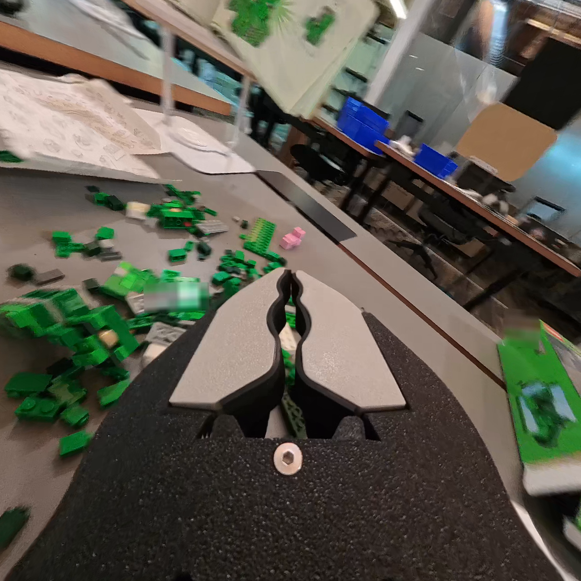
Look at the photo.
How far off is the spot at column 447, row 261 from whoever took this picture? 3.419 meters
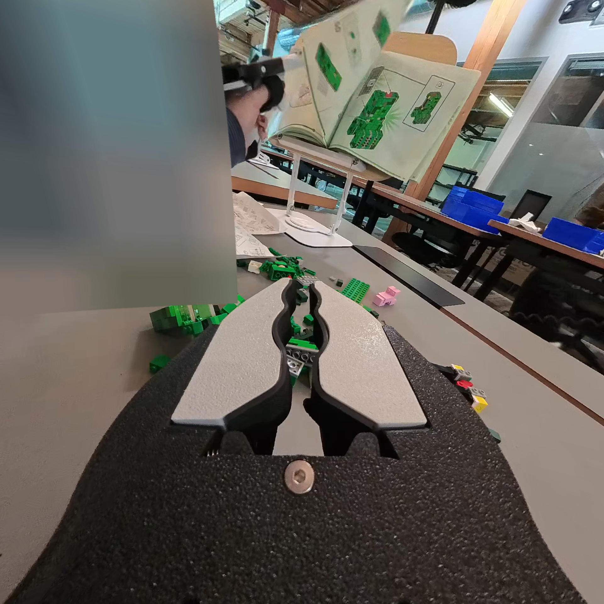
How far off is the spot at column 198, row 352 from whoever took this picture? 0.082 meters
